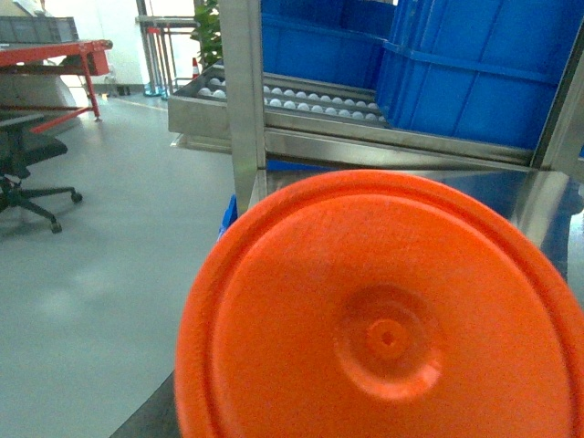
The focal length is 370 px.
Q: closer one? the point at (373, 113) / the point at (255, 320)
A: the point at (255, 320)
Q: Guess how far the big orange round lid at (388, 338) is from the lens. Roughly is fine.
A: 8 cm
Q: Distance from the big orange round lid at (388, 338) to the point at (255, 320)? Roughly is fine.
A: 3 cm
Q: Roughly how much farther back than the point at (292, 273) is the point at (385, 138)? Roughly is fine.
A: 68 cm
